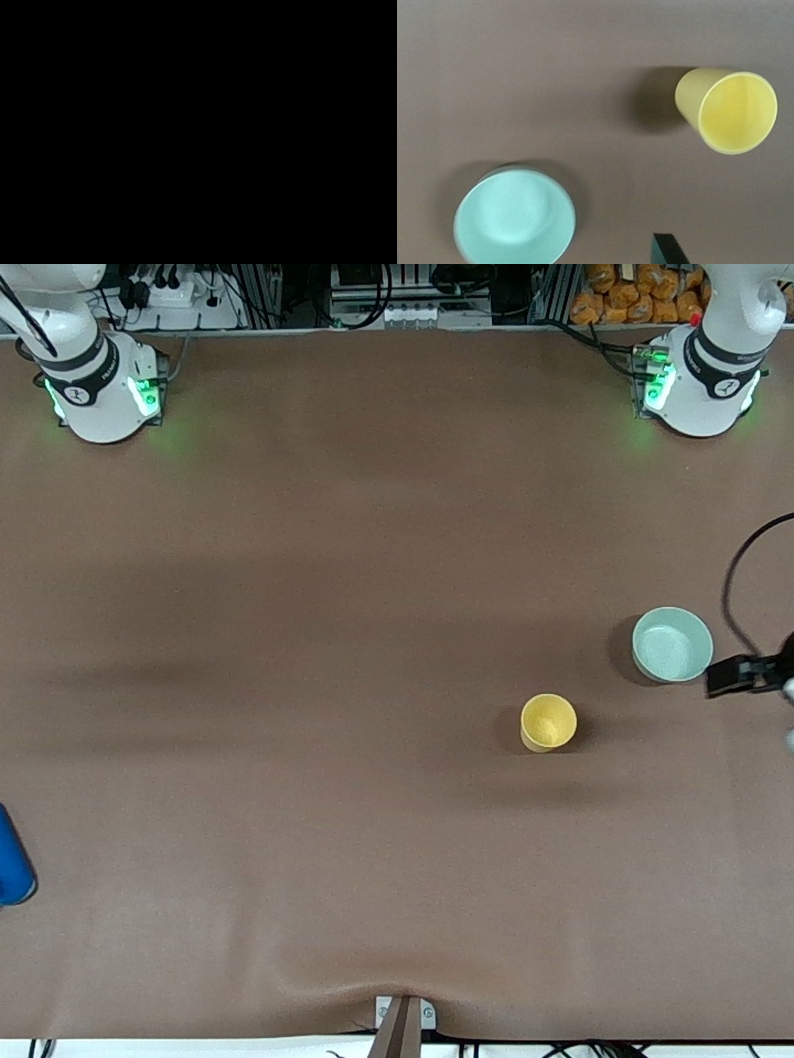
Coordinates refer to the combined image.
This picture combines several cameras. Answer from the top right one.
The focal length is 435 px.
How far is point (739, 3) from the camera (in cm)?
44.7
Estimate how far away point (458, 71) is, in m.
0.432
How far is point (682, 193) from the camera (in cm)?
49.0
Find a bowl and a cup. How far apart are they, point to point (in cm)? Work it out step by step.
Bowl: at (515, 220), depth: about 47.4 cm
Cup: at (727, 110), depth: about 44.1 cm
Gap across the image: about 25.1 cm
Depth gap = 47.4 - 44.1 = 3.3 cm
Straight-line distance = sqrt(gap across the image^2 + depth gap^2) = sqrt(25.1^2 + 3.3^2) = 25.3 cm
